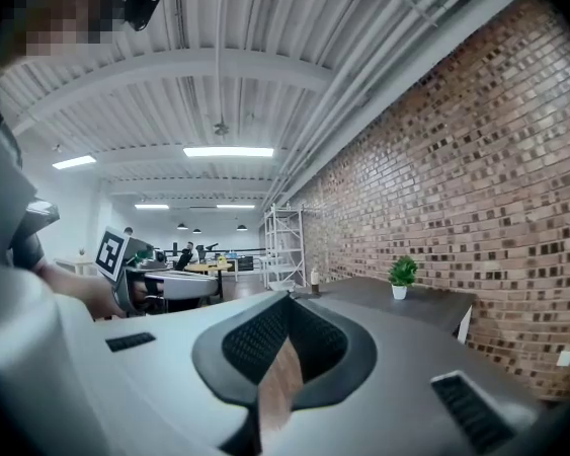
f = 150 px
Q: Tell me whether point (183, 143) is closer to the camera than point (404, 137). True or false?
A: False.
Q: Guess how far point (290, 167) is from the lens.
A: The camera is 8.9 feet from point (290, 167).
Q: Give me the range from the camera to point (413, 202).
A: That's 3.2 feet.
